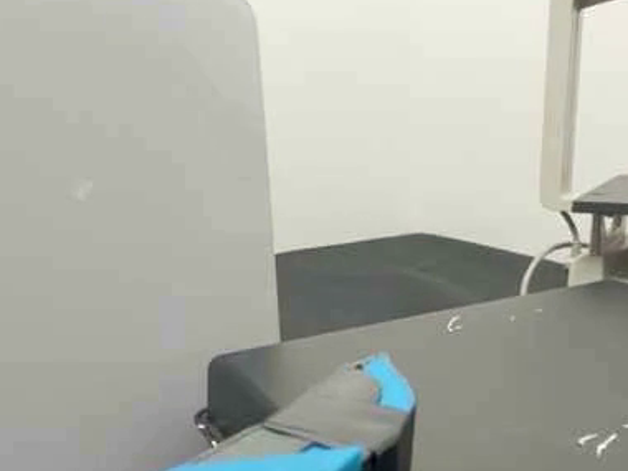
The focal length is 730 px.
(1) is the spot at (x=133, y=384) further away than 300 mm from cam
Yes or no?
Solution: yes
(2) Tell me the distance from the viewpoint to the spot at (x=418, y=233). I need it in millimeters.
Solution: Roughly 1541 mm.
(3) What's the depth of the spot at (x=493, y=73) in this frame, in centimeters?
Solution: Its depth is about 136 cm.
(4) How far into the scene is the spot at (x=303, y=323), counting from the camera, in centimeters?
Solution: About 98 cm.
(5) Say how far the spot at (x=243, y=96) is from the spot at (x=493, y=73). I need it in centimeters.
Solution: Around 94 cm, point to point.
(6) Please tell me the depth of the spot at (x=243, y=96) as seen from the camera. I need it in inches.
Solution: It's 20 in away.
